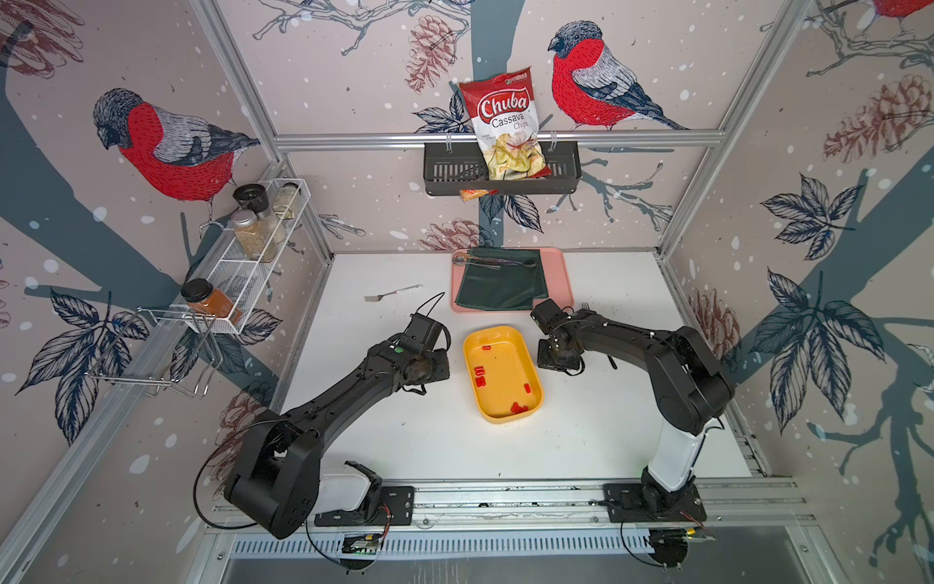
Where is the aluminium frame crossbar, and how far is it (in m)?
(283, 140), 0.943 m
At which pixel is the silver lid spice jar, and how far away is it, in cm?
(253, 233), 72.7 cm
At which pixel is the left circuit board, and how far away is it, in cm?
(357, 543), 71.6 cm
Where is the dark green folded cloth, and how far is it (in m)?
(493, 279), 1.153 m
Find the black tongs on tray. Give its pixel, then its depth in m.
(460, 256), 1.213 m
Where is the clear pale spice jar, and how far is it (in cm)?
(283, 197), 86.8 cm
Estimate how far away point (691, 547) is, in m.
0.704
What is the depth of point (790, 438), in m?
0.777
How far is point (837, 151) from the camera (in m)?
0.664
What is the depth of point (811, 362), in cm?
73.1
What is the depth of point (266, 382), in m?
0.935
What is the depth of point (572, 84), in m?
0.883
